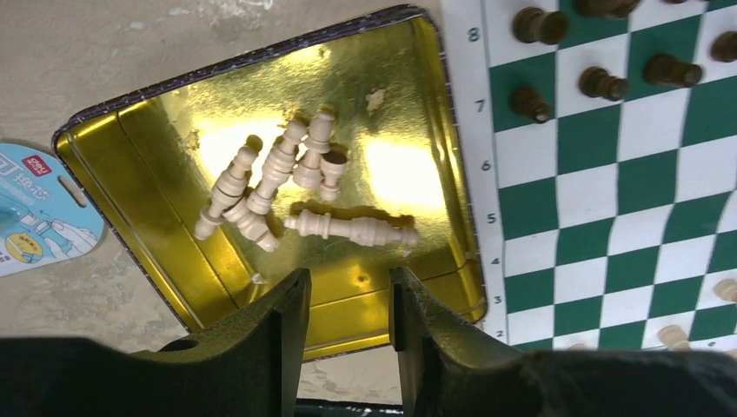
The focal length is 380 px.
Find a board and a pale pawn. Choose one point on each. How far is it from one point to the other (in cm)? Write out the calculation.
Board: pixel (602, 186), depth ≈ 23.3 cm
Pale pawn: pixel (367, 230), depth ≈ 22.2 cm
Difference in the image plane ≈ 15.0 cm
Depth difference = 23.3 − 22.2 = 1.1 cm
Total distance = √(difference in the image plane² + depth difference²) = √(15.0² + 1.1²) = 15.0 cm
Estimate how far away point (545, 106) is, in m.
0.19
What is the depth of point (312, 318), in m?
0.26
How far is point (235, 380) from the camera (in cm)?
6.3
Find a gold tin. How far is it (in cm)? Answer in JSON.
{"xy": [147, 148], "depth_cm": 20.9}
